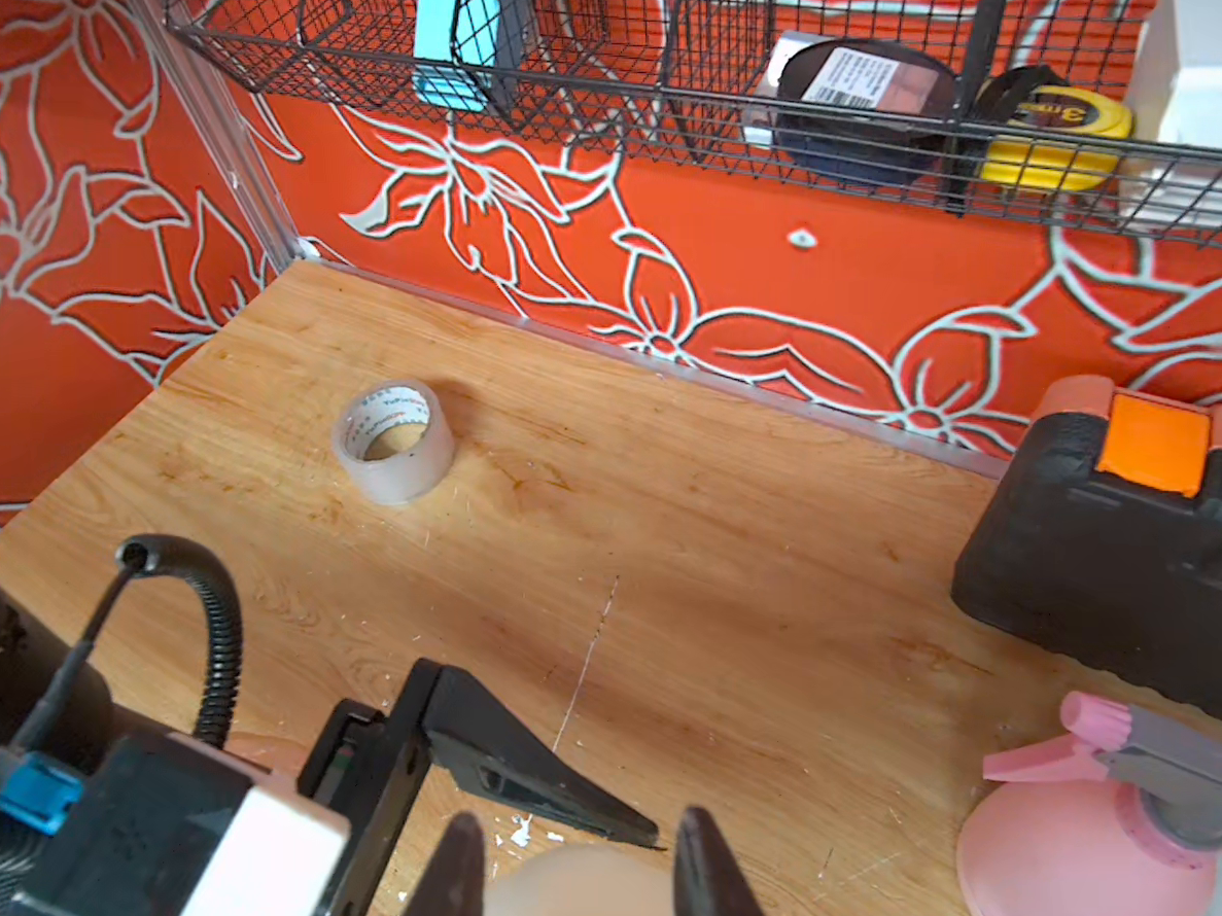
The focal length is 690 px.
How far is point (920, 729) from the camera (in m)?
0.42
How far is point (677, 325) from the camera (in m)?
0.62
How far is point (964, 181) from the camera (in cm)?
28.5
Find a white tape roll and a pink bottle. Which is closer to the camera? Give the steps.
White tape roll: at (402, 477), depth ≈ 56.6 cm
Pink bottle: at (1109, 819), depth ≈ 27.1 cm
Compare the depths: 27.1 < 56.6
Closer to the camera: pink bottle
